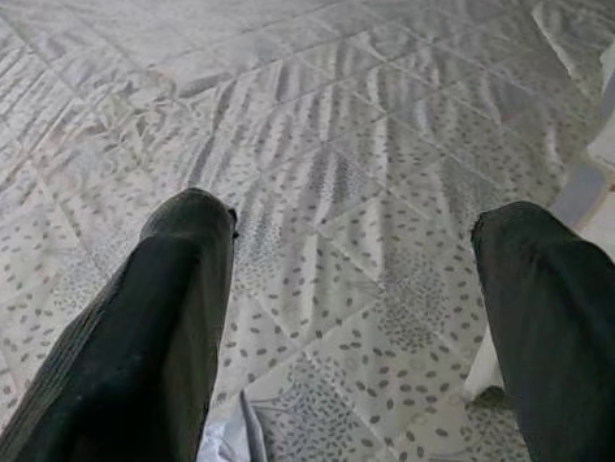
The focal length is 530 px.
The real-world distance between pixel (583, 42) and pixel (380, 43) is approximately 0.317 m.
The camera is separated from pixel (454, 135) by 0.640 m.
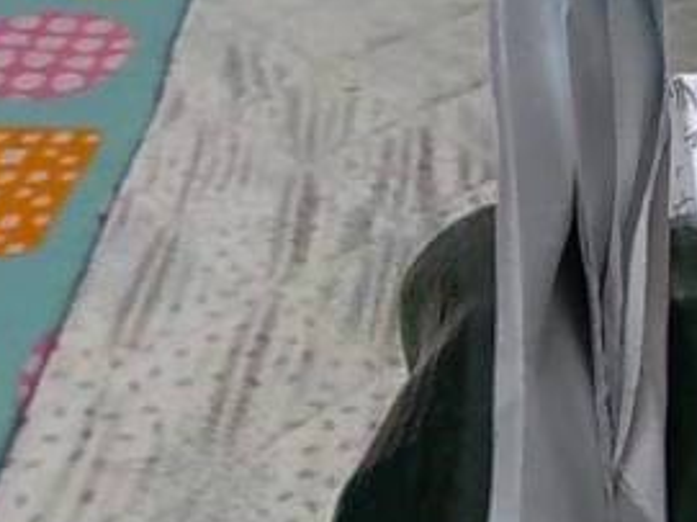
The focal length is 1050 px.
The real-world distance between pixel (397, 78) and pixel (145, 199) is approximately 0.225 m.
The camera is separated from pixel (335, 307) by 0.619 m.
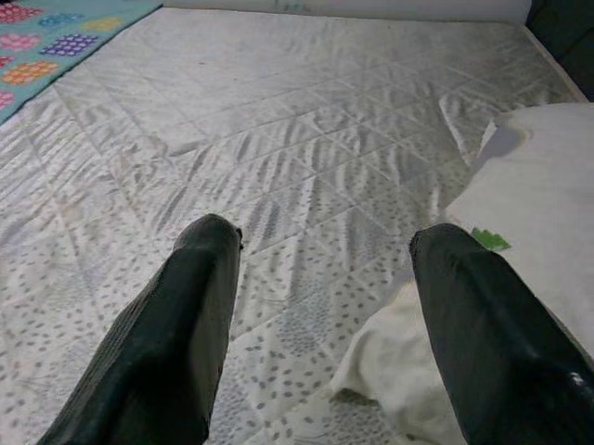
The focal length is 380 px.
The real-world distance between pixel (293, 168) and pixel (321, 327) is approximately 0.315 m.
The camera is separated from pixel (395, 274) by 0.506 m.
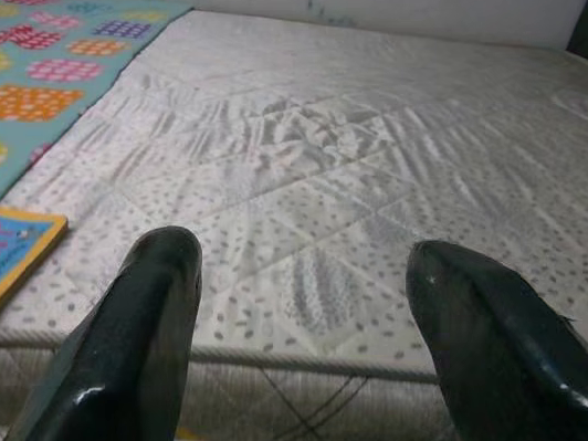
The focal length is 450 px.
The real-world distance between pixel (502, 324) and pixel (315, 242) is approximately 0.369 m.
The camera is separated from pixel (13, 136) by 0.548 m.
